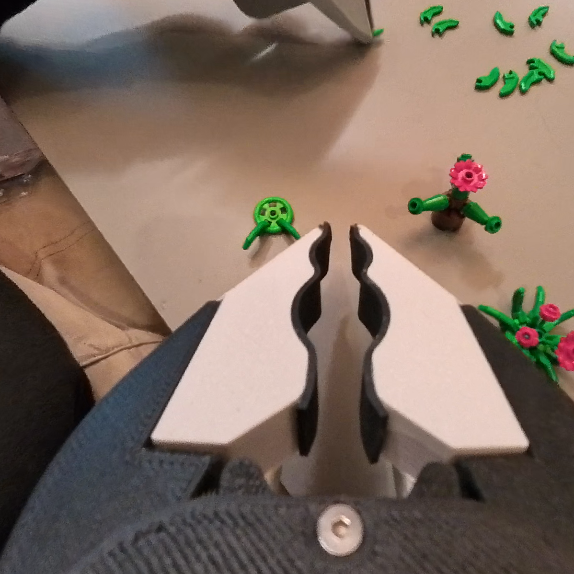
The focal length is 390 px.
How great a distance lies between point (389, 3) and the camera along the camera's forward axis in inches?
8.99

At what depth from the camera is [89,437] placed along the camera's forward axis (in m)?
0.072

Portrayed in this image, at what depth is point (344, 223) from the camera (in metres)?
0.188

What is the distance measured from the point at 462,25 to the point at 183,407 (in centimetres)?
26.4

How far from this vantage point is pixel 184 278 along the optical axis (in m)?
0.192

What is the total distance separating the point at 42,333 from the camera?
0.603 feet

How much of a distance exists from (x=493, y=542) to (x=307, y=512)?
0.078 ft

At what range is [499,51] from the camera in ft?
0.673

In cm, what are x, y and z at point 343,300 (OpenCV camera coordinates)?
(2.7, 0.5, 17.6)

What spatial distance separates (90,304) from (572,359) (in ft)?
0.823

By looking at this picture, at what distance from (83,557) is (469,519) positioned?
0.051 meters

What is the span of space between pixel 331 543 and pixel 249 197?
0.556 ft

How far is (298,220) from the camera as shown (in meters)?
0.192

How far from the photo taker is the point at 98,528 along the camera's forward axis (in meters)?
0.060

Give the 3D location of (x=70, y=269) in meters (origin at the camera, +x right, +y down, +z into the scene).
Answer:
(-0.127, -0.012, 0.254)

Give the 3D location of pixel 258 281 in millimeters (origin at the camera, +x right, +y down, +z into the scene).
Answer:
(-6, -2, 104)

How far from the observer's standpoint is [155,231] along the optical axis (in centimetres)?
20.2
